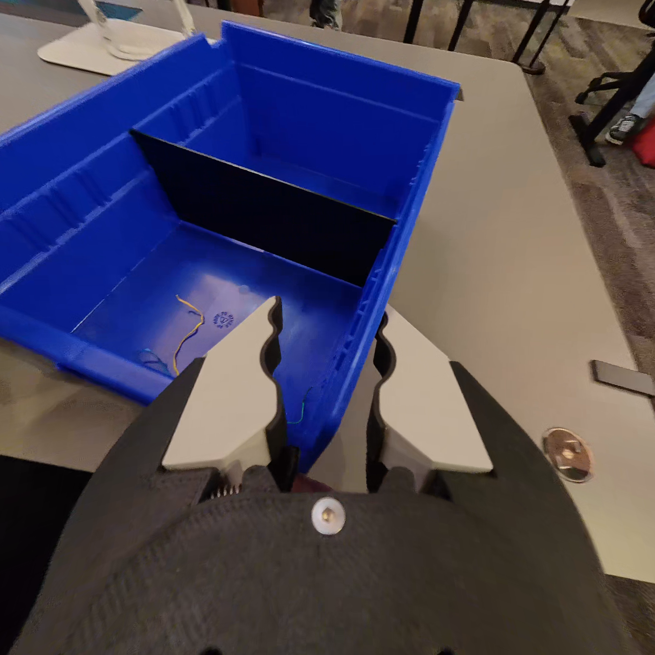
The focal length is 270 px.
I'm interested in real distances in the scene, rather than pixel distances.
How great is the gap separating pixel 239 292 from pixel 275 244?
0.05 meters

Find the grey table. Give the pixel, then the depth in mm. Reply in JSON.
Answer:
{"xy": [496, 248], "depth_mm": 279}

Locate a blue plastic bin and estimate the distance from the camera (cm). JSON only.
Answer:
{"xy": [354, 106], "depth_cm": 24.3}

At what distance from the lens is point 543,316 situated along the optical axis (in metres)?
0.24

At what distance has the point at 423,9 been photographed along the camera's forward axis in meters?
2.78

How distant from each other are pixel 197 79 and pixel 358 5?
383.5cm

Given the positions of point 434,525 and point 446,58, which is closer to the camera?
point 434,525

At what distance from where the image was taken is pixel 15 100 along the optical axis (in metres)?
0.33

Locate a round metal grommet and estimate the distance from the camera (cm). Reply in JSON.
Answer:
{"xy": [567, 455], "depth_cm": 18.9}

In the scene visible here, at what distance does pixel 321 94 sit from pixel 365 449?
0.969ft

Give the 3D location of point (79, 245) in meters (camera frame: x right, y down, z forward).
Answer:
(-0.166, -0.055, 0.184)

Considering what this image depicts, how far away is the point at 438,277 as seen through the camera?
0.837 ft

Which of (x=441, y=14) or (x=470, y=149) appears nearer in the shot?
(x=470, y=149)

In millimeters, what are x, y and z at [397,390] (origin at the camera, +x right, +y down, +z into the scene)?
(20, 18, 81)

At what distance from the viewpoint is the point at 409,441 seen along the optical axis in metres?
0.07

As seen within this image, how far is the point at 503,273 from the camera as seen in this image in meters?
0.26

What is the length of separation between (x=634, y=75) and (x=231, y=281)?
2581 mm

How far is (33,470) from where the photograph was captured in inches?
8.05

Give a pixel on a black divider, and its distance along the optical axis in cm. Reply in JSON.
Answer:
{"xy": [270, 209], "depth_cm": 20.2}

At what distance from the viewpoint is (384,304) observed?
116mm

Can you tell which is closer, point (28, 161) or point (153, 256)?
point (28, 161)

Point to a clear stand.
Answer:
[106, 46]
